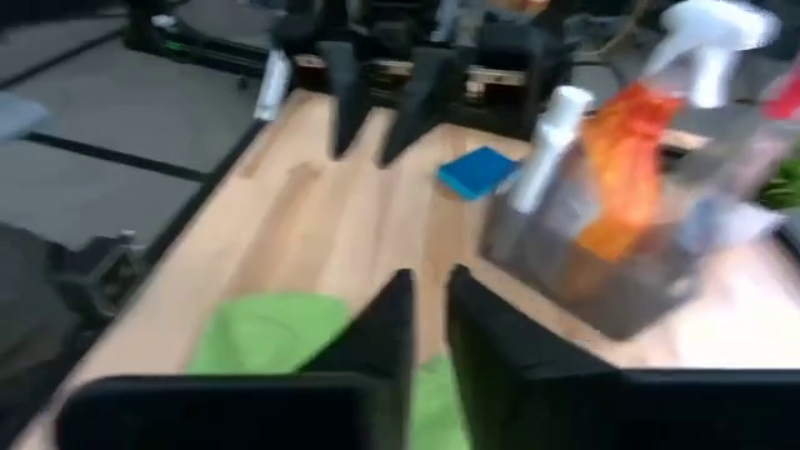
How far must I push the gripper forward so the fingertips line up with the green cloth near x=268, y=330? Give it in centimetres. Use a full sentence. In the pointing direction, the distance still to close between the jaws and the green cloth near x=268, y=330 is 18.3 cm.
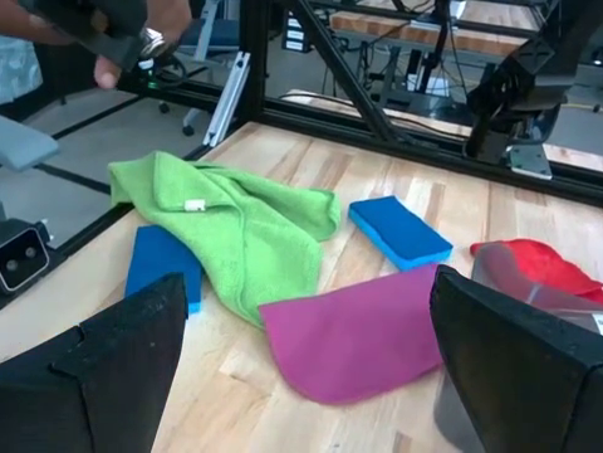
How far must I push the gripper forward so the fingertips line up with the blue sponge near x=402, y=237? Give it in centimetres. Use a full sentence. In the pointing direction, the distance still to close between the jaws and the blue sponge near x=402, y=237 is 29.7 cm.
